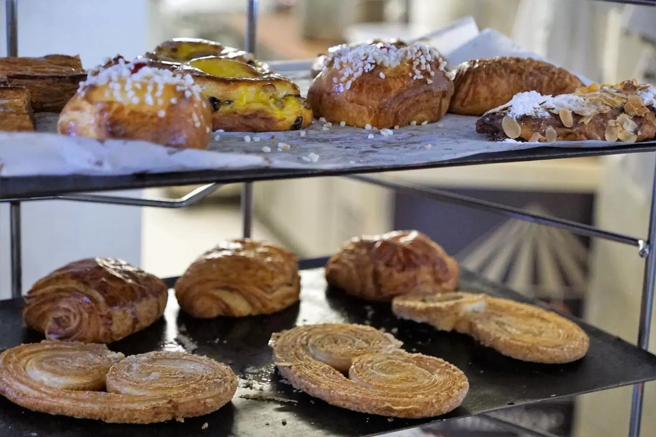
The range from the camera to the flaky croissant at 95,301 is 86 cm.
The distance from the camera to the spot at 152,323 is 91 cm.
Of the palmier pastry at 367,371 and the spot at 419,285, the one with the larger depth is the spot at 419,285.
